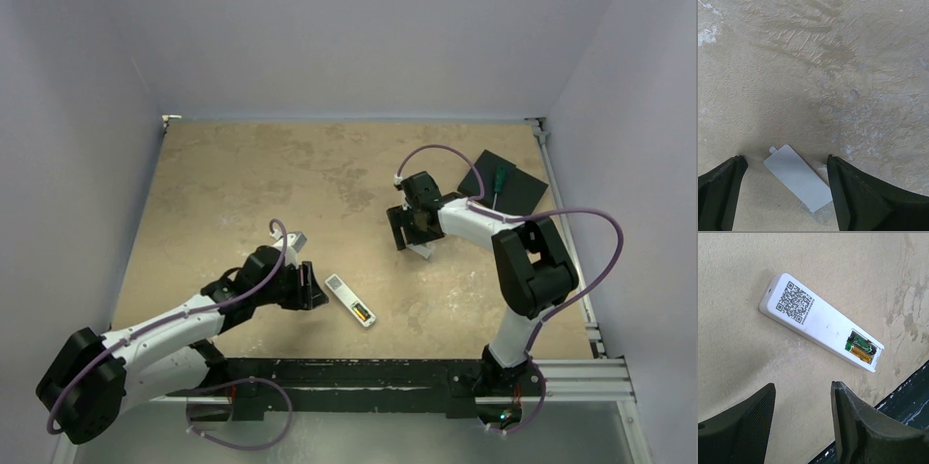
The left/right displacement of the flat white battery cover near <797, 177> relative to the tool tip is 0.9 cm to the right.
